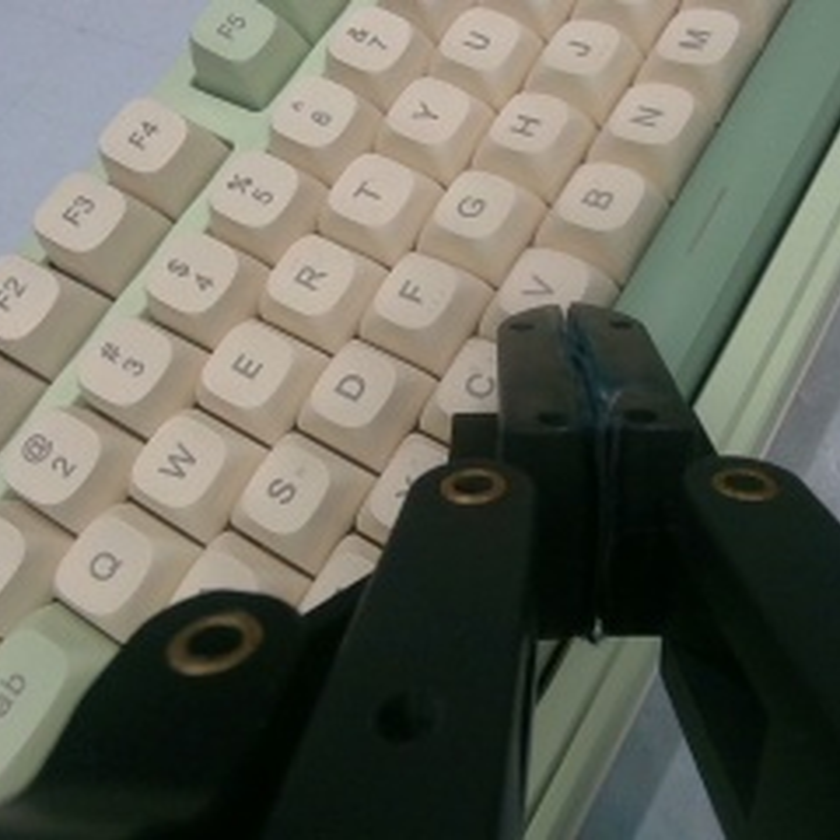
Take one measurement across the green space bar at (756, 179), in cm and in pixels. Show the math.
Actual size ≈ 1.8 cm
Endpoints: (705, 151), (797, 202)
Size in pixels = sqrt((797 - 705)^2 + (202 - 151)^2) = 105 px
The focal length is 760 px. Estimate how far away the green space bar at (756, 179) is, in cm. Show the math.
Depth = focal length * actual size / size in pixels = 760 * 1.8 / 105 = 13.0 cm
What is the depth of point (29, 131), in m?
0.209
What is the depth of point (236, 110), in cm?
15.3
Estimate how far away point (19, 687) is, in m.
0.110
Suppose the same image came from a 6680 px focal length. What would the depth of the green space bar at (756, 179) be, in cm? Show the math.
Depth = focal length * actual size / size in pixels = 6680 * 1.8 / 105 = 114.5 cm
